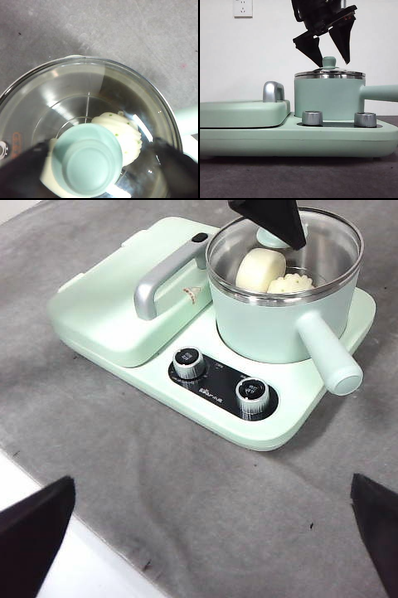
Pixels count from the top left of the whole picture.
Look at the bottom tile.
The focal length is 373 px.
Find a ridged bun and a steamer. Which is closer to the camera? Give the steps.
Ridged bun: pixel (293, 283), depth ≈ 40.1 cm
Steamer: pixel (280, 324), depth ≈ 36.1 cm
Compare the depths: 36.1 < 40.1
Closer: steamer
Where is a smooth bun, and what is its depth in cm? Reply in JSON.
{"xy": [260, 268], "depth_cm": 40.6}
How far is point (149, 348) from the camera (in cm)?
42.9
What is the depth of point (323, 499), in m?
0.368
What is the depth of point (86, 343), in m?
0.453
